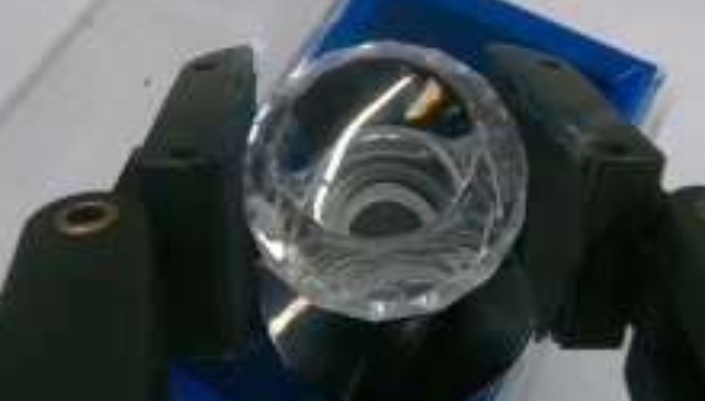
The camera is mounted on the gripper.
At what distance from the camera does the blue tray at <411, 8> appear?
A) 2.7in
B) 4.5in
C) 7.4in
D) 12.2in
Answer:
C)
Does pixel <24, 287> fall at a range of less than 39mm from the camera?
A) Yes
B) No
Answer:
B)
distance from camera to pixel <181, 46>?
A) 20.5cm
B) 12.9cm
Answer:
A)
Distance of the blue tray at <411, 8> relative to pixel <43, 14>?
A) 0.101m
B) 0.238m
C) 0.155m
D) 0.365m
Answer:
A)
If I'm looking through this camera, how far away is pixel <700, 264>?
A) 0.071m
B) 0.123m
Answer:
A)
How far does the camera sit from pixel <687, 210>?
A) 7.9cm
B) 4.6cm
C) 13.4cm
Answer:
A)
